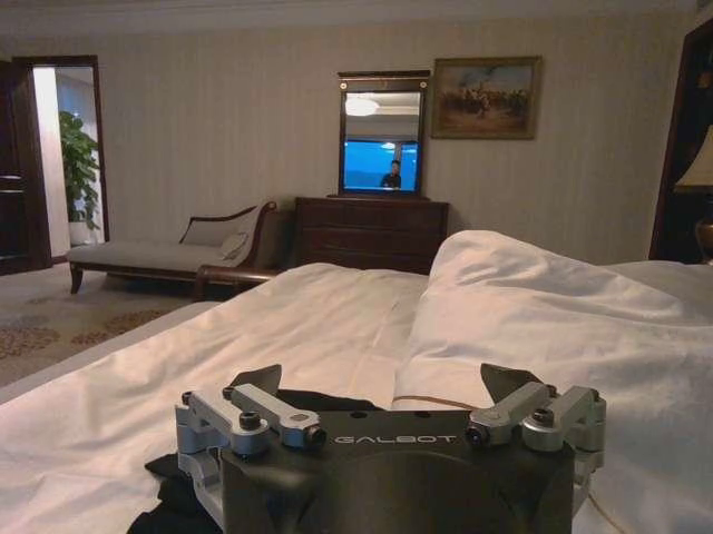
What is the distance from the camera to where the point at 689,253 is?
120.50 inches

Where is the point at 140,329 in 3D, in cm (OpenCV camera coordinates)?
(-74.7, 20.0, 150.0)

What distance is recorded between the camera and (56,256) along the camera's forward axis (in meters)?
4.63

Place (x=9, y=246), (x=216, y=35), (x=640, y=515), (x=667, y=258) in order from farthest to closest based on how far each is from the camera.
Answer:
1. (x=9, y=246)
2. (x=216, y=35)
3. (x=667, y=258)
4. (x=640, y=515)

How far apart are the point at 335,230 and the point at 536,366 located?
3.00m

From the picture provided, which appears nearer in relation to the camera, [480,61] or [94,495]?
[94,495]

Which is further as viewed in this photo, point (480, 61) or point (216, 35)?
point (216, 35)

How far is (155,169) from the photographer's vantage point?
4.08 meters

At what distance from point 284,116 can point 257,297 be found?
2849mm

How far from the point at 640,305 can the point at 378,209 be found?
109.59 inches

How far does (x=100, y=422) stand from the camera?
62.1 cm

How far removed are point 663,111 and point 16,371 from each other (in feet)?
14.51

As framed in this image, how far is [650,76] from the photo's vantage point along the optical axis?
3.21 metres

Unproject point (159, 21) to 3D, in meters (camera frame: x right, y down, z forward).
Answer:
(-1.748, -2.199, 3.834)

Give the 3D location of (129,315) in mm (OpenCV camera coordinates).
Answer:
(-1619, 311, 3091)

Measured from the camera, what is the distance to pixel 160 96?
395.1 centimetres

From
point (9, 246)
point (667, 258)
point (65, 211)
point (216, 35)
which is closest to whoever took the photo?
point (667, 258)

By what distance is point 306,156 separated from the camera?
12.420 ft

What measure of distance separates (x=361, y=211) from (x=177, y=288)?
1.81 m

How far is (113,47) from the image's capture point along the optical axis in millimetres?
3956

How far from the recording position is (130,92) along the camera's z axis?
399.8 centimetres

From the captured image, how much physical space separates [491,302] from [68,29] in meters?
5.02

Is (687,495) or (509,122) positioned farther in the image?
(509,122)
